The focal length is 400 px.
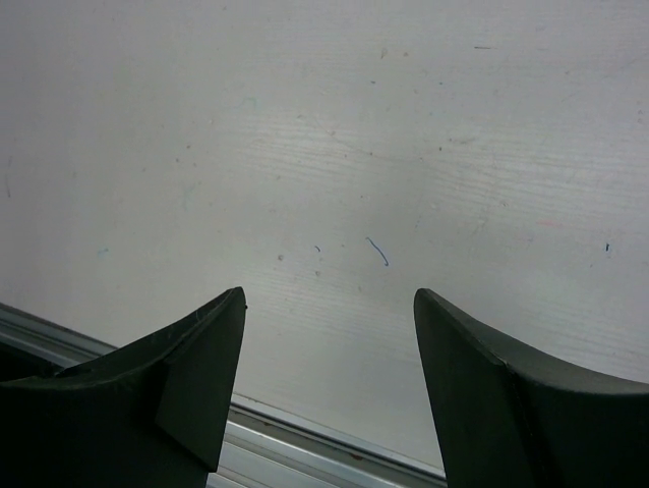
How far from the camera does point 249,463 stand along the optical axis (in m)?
0.314

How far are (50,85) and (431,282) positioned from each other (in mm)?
403

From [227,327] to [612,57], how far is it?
25.5 cm

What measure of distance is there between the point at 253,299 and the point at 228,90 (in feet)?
0.542

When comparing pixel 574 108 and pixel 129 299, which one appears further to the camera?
pixel 129 299

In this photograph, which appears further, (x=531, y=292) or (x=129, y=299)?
(x=129, y=299)

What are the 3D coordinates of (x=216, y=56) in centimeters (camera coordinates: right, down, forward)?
(-8.6, -14.9, 32.1)

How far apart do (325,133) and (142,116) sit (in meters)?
0.172

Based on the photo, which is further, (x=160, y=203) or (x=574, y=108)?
(x=160, y=203)

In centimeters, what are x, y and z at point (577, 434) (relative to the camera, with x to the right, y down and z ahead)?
(3.4, 2.6, 5.2)

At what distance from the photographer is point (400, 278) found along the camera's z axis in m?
0.270

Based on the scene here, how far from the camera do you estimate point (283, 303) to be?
30.3cm

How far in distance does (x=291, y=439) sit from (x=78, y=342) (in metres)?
0.232

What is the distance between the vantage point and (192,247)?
13.09 inches

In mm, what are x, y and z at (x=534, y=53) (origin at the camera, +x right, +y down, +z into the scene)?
(127, -115, 238)

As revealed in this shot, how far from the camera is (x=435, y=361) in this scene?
12.0 cm

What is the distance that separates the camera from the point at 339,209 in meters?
0.285

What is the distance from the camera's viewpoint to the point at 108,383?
0.062 metres

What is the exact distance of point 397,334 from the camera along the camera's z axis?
0.891 feet

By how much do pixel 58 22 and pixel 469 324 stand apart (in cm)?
46.8

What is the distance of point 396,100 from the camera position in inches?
10.60

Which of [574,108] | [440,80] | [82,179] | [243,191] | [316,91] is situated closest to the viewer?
[574,108]

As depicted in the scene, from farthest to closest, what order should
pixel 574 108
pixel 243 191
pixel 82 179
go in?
pixel 82 179 → pixel 243 191 → pixel 574 108
